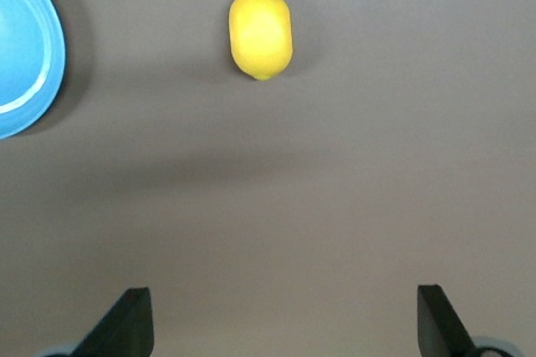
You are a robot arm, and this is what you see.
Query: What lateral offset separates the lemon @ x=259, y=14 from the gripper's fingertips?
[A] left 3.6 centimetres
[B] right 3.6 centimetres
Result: A
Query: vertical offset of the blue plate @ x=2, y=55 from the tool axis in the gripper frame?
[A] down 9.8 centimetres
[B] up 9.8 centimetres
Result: B
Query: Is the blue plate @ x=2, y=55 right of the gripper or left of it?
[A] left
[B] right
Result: A
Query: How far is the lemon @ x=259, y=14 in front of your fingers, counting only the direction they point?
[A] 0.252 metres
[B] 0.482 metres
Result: A
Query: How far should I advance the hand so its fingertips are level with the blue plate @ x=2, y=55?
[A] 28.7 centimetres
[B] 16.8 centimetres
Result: A
